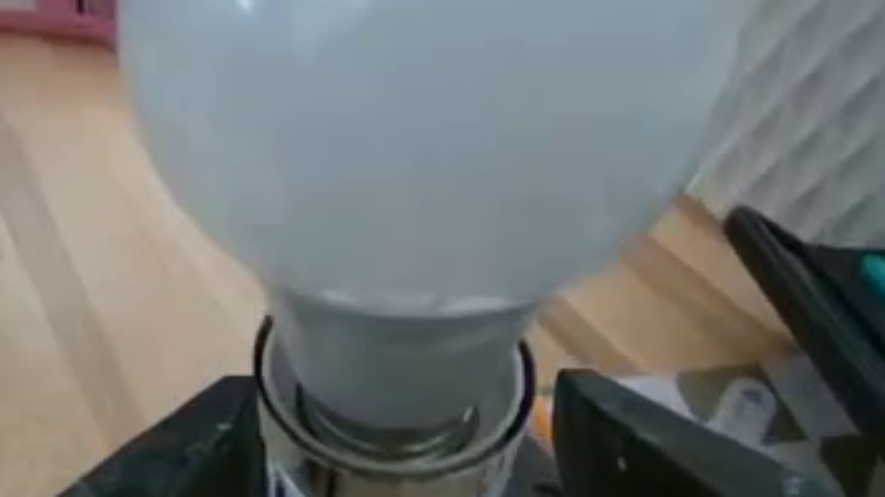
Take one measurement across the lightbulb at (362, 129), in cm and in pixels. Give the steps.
Actual size ≈ 4.8 cm
Edges: (142, 129), (704, 129)
Size in the image = 704 - 142 = 562 px
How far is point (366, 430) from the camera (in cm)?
9.5
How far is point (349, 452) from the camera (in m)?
0.10
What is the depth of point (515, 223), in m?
0.07
